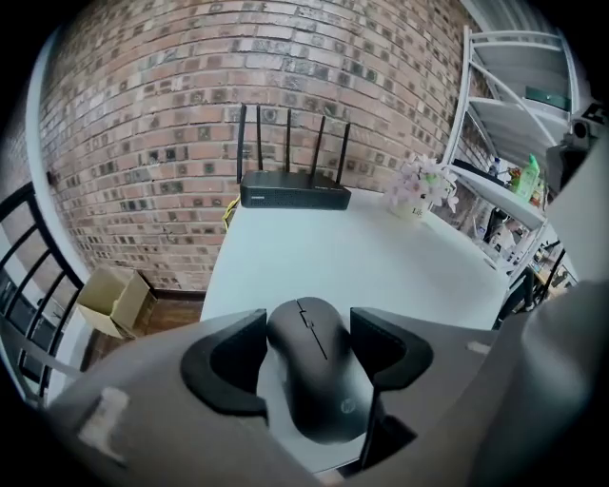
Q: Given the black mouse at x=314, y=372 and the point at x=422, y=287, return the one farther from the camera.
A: point at x=422, y=287
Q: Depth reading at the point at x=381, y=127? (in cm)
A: 44.7
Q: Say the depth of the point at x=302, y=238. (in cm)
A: 22.3
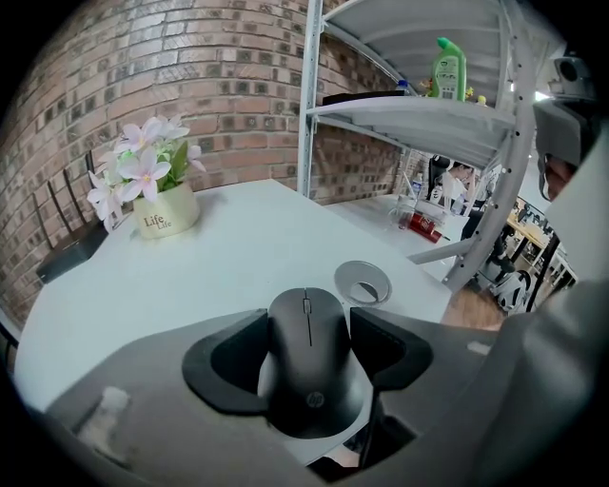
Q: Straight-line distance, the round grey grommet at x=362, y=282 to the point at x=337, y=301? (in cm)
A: 5.8
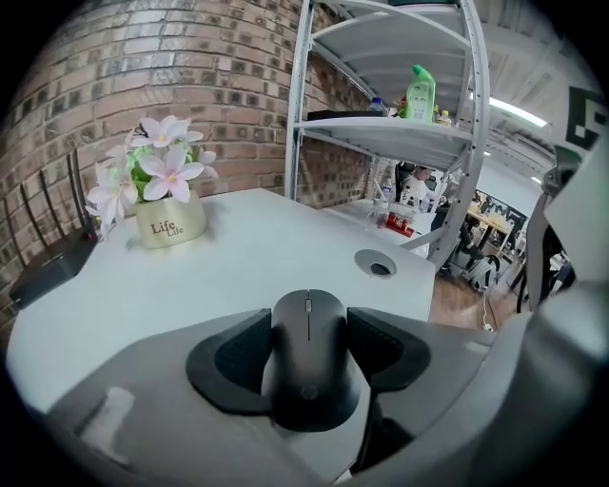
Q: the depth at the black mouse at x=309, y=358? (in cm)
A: 7.4
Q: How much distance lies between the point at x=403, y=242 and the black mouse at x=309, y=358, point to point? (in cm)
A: 66.0
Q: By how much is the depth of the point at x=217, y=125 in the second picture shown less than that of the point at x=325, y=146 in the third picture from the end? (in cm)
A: 12.7
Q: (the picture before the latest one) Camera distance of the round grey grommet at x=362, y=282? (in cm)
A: 14.9
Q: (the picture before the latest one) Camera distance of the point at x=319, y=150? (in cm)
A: 58.3
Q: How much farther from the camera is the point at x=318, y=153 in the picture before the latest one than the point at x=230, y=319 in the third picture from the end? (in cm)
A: 51.8
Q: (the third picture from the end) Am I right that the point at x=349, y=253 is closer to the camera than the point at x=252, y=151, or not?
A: yes
